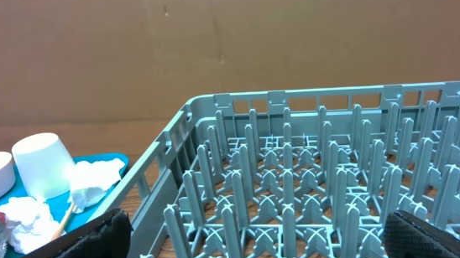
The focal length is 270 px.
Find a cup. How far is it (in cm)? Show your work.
Pixel: (44, 160)
Opposite edges: (35, 135), (56, 195)
Size in the image = sqrt((56 - 35)**2 + (195 - 135)**2) = 64 px
Actual size ~ 9.8 cm
Depth = focal length * actual size / size in the image = 270 * 9.8 / 64 = 41.3 cm
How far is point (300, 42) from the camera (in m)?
0.555
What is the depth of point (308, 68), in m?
0.577
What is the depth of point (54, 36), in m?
0.602
